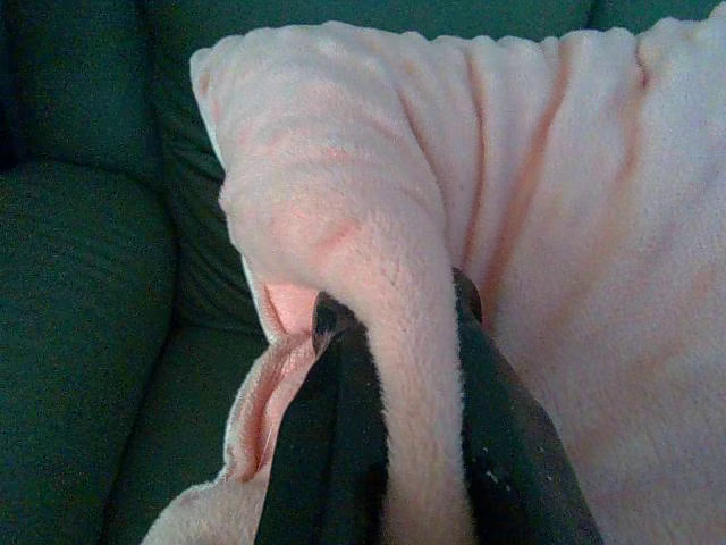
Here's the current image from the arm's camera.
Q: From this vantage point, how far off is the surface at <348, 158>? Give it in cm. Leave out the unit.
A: 8.2
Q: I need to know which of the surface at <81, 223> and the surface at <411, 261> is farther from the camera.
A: surface at <81, 223>
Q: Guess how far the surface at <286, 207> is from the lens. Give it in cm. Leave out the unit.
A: 7.7
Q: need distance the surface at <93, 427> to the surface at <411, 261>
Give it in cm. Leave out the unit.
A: 38.4
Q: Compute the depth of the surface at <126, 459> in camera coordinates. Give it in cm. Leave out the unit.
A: 40.7
